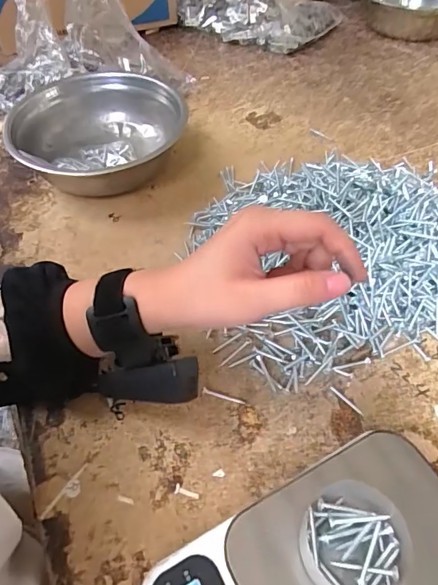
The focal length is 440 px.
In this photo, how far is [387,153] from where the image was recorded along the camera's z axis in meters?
0.550

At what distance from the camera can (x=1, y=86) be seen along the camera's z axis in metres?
0.573

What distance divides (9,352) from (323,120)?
0.489 metres

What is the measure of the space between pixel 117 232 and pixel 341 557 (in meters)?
0.335

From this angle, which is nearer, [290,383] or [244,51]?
[290,383]

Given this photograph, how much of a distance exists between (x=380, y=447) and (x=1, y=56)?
815 millimetres

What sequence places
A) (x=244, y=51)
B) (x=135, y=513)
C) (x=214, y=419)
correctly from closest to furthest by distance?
(x=135, y=513)
(x=214, y=419)
(x=244, y=51)

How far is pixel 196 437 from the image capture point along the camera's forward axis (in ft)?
1.097

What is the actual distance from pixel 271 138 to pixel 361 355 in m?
0.322

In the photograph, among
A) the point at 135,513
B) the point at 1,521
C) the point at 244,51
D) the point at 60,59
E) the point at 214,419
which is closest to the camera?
the point at 1,521

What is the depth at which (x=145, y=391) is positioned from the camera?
308 mm

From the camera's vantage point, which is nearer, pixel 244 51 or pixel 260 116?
pixel 260 116

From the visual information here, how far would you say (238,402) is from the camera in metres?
0.350

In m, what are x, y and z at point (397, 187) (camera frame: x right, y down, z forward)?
(0.171, -0.102, 0.422)

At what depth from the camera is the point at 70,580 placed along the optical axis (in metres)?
0.281

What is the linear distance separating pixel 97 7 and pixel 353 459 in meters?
0.638

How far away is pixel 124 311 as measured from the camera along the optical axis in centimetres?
28.1

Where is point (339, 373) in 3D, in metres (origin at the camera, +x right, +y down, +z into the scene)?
(0.096, 0.064, 0.364)

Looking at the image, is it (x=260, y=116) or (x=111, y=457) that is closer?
(x=111, y=457)

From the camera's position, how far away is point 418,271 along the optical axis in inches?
15.32

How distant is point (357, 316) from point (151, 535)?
23.1 cm

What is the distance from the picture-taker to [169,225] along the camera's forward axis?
466 millimetres

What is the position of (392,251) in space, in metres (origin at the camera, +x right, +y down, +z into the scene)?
(0.152, -0.037, 0.391)
